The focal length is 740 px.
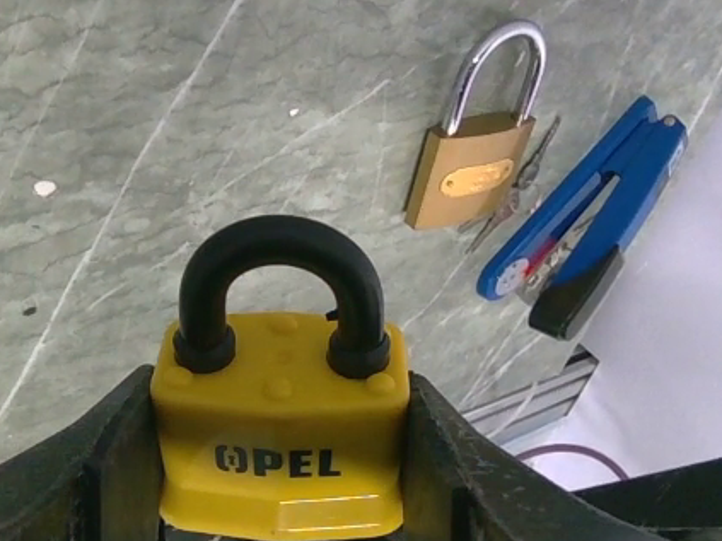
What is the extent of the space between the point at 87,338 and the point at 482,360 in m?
0.325

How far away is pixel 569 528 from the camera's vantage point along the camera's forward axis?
74 millimetres

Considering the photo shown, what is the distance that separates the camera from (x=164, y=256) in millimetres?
288

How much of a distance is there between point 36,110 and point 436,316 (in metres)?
0.288

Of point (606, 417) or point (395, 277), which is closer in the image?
point (395, 277)

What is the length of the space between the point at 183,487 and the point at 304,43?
0.189 meters

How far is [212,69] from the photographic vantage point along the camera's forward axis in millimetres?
252

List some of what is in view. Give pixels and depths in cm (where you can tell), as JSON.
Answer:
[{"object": "yellow padlock", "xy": [282, 473], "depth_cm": 12.3}, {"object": "black shackle", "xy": [282, 268]}]

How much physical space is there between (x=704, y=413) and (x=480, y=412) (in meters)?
0.201

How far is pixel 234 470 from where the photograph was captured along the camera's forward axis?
123 mm

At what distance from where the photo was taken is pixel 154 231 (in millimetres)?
277

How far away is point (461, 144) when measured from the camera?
0.342 meters

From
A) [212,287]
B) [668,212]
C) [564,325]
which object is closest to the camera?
[212,287]

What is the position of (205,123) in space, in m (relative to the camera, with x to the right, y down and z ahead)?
(-0.056, -0.052, 0.263)

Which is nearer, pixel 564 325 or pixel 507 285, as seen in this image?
pixel 564 325

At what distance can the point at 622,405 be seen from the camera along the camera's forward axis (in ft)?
2.295

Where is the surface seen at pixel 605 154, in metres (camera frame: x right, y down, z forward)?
(0.147, -0.070, 0.456)

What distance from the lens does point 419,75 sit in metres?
0.320
